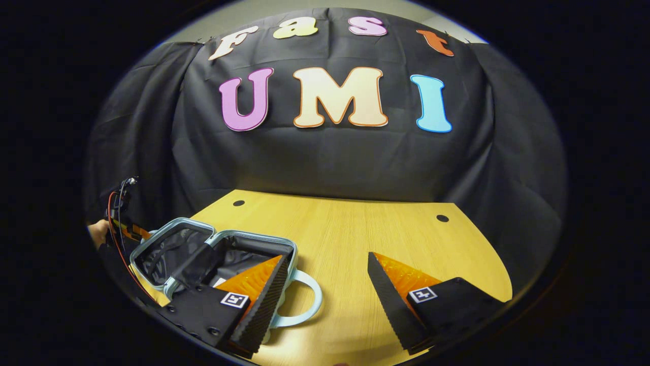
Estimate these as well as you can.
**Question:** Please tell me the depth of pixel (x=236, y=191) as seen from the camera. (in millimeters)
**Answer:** 758 millimeters

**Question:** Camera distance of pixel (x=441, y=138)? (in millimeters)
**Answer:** 537 millimeters

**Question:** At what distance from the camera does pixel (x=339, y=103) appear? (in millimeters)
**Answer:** 532 millimeters

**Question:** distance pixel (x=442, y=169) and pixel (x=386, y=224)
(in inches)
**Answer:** 15.7 inches

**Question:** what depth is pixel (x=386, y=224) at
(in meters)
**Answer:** 0.519 meters

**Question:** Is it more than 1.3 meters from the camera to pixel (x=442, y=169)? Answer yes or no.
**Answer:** No

